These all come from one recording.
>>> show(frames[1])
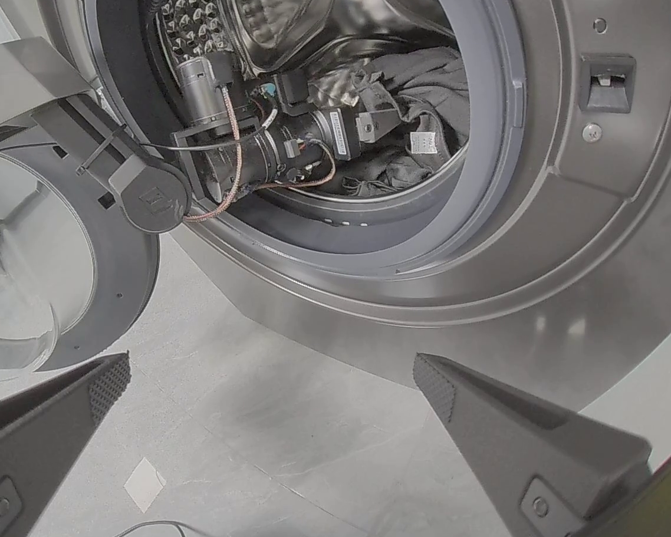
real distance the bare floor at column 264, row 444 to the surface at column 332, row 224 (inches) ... 16
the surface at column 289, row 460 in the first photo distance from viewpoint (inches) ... 19
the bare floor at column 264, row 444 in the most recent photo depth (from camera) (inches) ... 20
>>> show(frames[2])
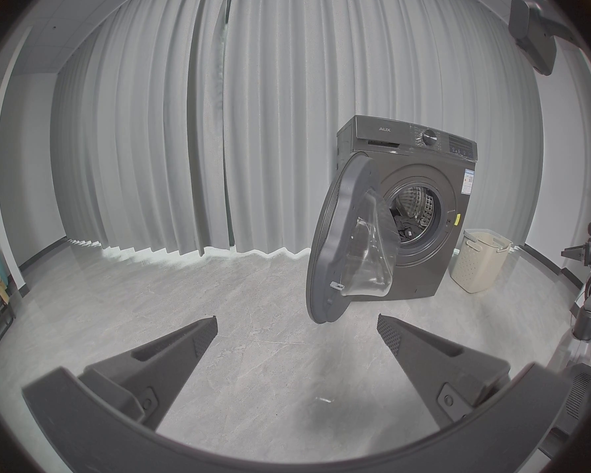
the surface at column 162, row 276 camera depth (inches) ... 40
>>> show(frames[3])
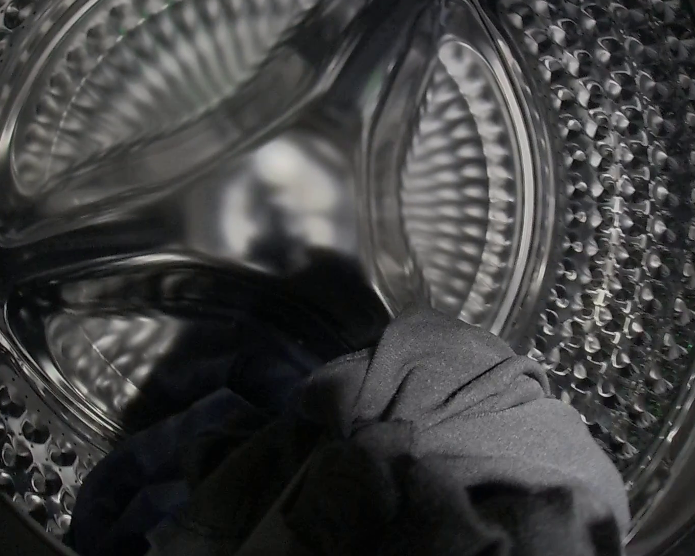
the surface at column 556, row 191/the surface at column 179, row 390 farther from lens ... surface at column 556, row 191
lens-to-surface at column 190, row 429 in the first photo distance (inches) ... 22
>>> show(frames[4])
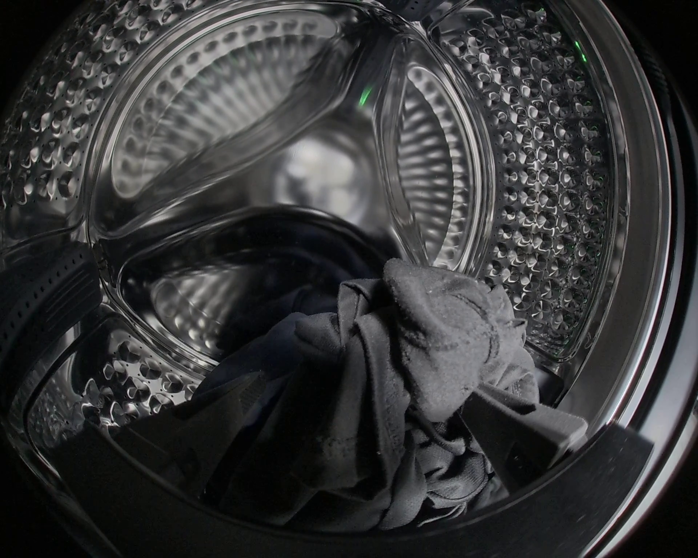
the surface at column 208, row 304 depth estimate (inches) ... 7
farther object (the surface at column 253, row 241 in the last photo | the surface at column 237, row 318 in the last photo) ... surface at column 237, row 318 in the last photo
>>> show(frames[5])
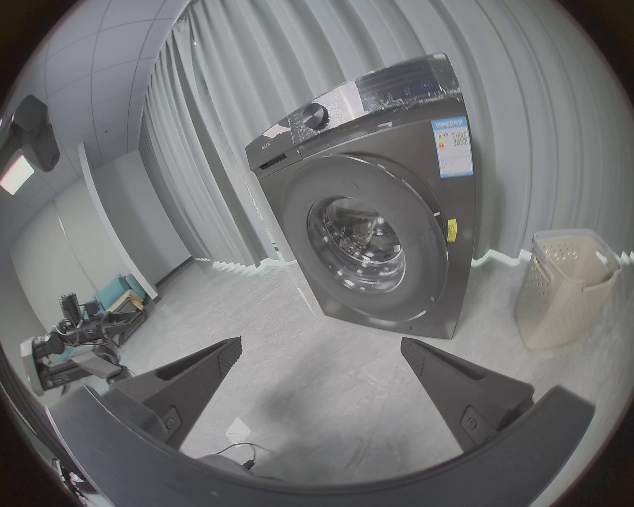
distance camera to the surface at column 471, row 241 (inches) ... 12
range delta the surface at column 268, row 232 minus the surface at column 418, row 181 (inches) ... 46
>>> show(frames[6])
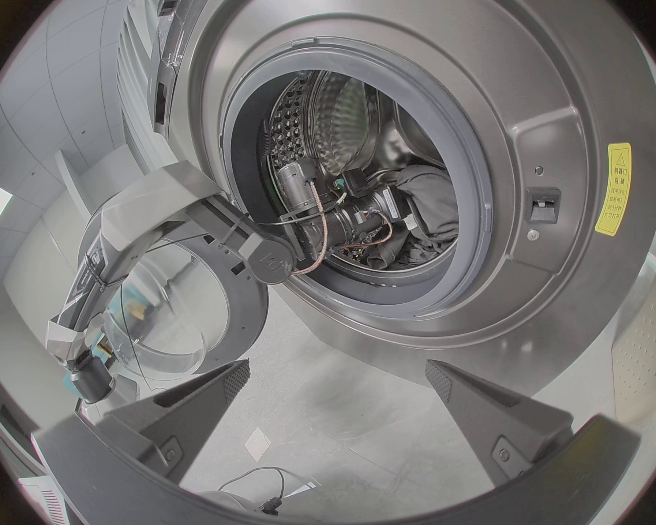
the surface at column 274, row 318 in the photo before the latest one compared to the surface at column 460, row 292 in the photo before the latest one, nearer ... surface at column 460, row 292 in the photo before the latest one
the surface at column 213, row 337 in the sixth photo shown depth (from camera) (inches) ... 15
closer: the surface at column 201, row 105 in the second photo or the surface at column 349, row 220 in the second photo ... surface at column 349, row 220 in the second photo
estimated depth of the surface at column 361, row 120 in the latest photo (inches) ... 14
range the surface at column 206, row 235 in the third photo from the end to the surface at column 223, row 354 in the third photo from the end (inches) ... 6
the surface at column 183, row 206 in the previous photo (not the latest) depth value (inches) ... 71
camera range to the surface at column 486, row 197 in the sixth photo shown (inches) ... 4
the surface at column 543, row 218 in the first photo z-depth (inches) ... 6
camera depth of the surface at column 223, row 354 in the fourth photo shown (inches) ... 8
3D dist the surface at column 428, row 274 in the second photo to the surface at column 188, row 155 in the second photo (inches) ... 59
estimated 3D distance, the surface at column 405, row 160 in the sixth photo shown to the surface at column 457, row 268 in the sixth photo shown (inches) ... 12
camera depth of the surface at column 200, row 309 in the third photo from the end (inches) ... 6
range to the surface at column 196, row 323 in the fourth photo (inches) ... 7
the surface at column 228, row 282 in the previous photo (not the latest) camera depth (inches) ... 68
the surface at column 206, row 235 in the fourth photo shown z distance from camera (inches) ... 5
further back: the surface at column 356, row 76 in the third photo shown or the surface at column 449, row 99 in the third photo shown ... surface at column 449, row 99 in the third photo shown
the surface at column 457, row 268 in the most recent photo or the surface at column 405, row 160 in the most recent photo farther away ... surface at column 405, row 160 in the most recent photo
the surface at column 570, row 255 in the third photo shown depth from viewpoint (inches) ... 8
